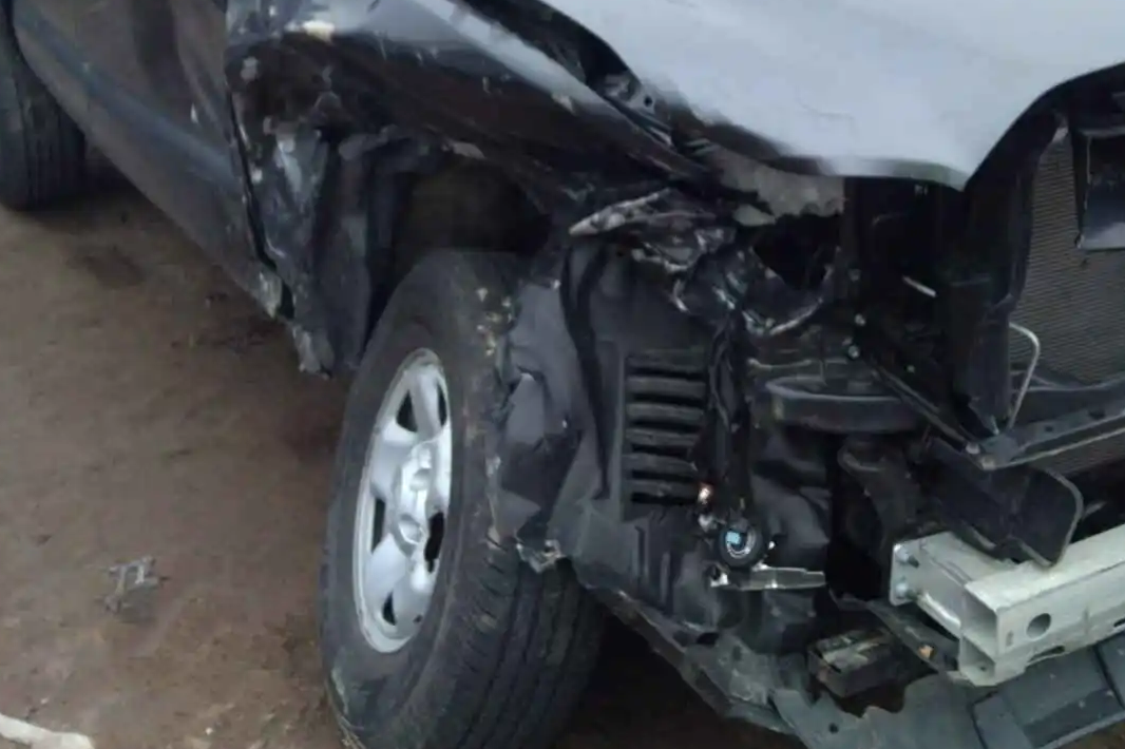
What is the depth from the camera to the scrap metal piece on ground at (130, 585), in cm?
345.5
